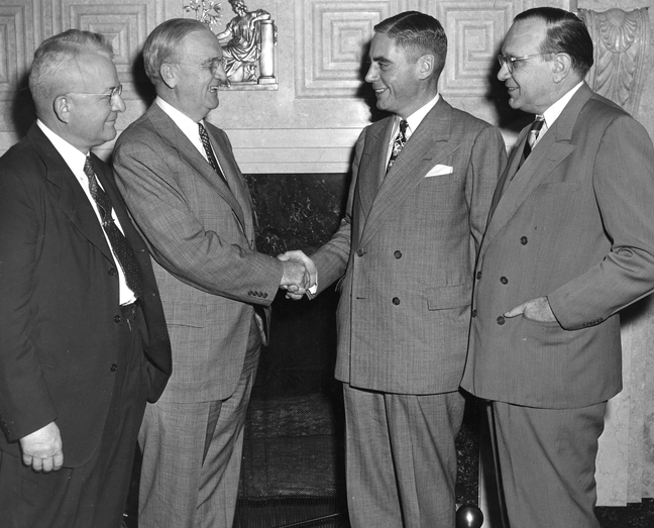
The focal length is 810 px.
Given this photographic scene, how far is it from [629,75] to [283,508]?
2219 millimetres

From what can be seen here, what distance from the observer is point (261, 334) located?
2844 millimetres

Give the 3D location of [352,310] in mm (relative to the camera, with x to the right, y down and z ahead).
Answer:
(85, 153, 2685)

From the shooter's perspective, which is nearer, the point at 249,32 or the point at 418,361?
the point at 418,361

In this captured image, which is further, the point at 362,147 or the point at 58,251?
the point at 362,147

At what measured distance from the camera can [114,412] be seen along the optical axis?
7.65 feet

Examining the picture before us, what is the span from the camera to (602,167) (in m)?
2.25

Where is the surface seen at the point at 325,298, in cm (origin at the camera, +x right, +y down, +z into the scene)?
(-1, 15, 353)

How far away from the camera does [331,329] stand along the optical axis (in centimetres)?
353

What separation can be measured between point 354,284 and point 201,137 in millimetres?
702

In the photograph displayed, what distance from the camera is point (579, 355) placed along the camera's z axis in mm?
2325

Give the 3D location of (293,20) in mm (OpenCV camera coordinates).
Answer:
(-135, -970, 3270)

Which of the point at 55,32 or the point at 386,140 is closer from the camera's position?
the point at 386,140

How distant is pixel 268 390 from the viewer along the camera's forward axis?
3.54m

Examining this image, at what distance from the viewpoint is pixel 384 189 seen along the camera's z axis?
2.62 metres

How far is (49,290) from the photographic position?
84.5 inches

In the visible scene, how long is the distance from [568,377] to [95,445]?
134 cm

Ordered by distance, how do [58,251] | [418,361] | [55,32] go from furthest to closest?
[55,32] > [418,361] > [58,251]

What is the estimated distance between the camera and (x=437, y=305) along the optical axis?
2.56 meters

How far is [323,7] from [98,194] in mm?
1387

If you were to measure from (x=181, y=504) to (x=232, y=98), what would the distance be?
163 centimetres

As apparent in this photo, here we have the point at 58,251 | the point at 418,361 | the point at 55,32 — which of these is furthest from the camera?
the point at 55,32

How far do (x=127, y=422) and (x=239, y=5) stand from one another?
5.64 ft
